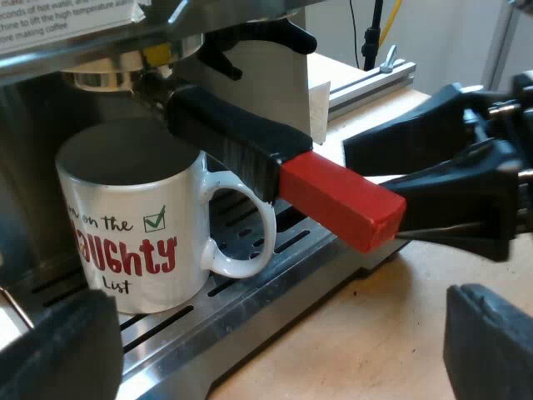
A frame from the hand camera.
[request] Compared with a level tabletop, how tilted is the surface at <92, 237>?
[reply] 89 degrees
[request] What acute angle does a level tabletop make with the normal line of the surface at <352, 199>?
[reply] 88 degrees
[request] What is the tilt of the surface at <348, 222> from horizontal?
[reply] 85 degrees
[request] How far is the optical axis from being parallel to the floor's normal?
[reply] 54 degrees
